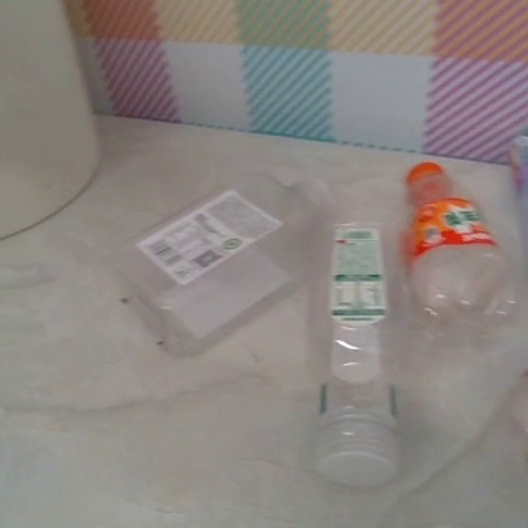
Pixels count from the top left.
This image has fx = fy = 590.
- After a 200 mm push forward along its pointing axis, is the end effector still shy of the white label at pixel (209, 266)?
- yes
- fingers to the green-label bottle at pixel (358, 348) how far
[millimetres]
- 239 mm
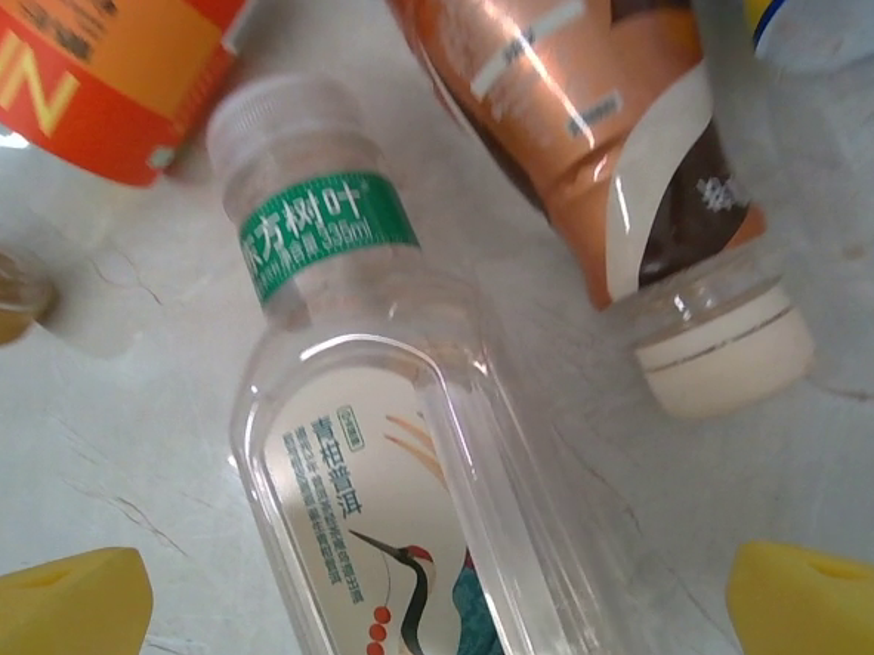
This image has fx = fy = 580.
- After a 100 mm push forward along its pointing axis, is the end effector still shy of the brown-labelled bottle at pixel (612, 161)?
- no
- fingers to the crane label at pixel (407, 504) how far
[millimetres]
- 13 mm
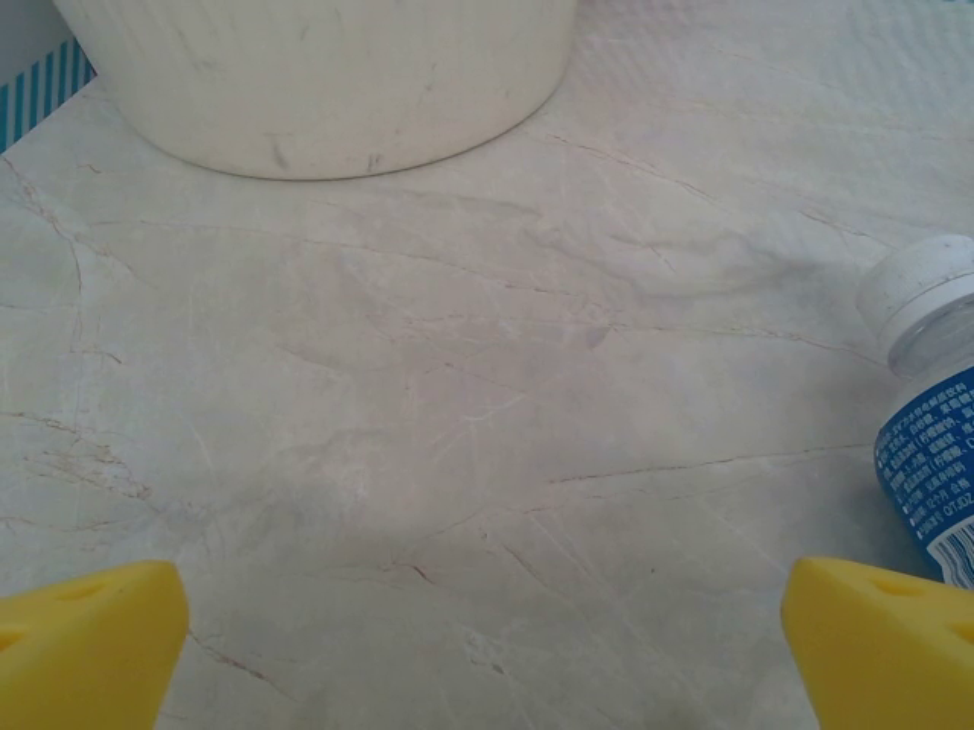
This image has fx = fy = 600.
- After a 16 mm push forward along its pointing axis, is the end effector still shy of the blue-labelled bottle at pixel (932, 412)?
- yes
